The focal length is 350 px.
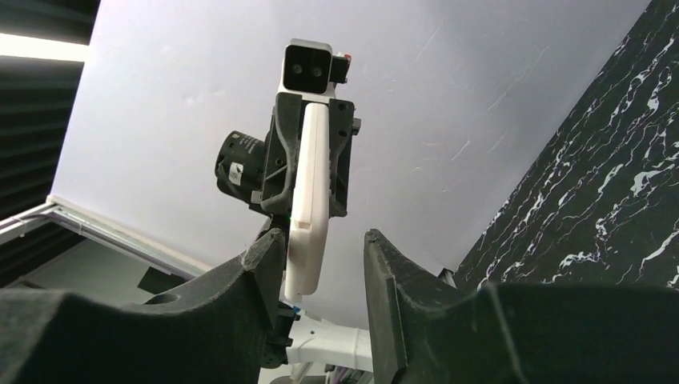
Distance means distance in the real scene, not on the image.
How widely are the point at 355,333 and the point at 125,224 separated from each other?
0.64 meters

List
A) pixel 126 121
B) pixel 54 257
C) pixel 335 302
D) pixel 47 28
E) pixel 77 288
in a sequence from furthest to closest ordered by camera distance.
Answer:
pixel 54 257 > pixel 77 288 > pixel 47 28 > pixel 335 302 > pixel 126 121

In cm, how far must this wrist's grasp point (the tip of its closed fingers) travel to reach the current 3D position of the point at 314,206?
1.4

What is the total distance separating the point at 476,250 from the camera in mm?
782

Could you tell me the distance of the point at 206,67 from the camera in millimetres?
722

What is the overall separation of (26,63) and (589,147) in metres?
2.92

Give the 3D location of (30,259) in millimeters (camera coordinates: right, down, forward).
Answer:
(-2654, 548, 2937)

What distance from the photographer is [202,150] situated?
2.553 ft

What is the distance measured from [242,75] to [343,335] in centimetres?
54.7

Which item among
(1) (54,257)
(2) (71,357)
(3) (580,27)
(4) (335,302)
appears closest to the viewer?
(2) (71,357)

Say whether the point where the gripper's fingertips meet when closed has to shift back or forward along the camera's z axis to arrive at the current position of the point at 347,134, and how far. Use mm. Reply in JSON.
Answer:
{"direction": "forward", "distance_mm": 129}

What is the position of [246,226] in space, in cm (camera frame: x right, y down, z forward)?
(-22.5, 7.3, 83.4)

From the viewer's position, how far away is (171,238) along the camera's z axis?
85.1cm

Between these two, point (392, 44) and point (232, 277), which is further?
point (392, 44)

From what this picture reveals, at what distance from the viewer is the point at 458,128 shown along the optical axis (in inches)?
29.24

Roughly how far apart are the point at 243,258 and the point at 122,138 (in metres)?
0.83

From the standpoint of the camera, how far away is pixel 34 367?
0.100 ft

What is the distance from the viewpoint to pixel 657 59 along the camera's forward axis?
0.56 m

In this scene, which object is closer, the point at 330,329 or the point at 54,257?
the point at 330,329

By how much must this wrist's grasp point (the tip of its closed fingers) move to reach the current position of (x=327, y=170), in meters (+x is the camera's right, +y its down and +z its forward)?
(0.001, -0.031, 0.033)

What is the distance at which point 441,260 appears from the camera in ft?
2.77

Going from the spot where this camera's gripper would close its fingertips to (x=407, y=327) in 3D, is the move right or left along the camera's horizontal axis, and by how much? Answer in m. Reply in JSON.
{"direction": "right", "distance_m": 0.019}

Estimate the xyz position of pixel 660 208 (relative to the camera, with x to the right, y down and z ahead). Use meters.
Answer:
(0.409, 0.016, 0.438)

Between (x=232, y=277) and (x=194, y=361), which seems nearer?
(x=194, y=361)

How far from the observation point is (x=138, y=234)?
85.1 cm

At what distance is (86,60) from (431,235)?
85.0 centimetres

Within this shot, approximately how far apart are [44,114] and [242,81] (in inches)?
100.77
